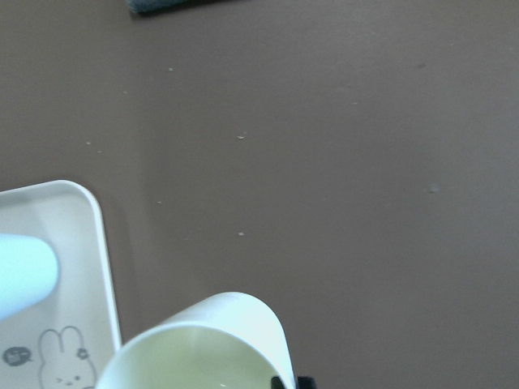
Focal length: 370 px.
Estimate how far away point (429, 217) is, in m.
0.273
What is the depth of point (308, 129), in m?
0.292
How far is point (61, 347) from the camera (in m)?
0.314
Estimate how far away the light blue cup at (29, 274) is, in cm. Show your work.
Real size ≈ 5.4 cm
Endpoints: (29, 237), (29, 305)
Apparent size = 305 - 237 = 68 px
Distance from the camera = focal length * real size / apparent size = 370 * 5.4 / 68 = 29.4 cm
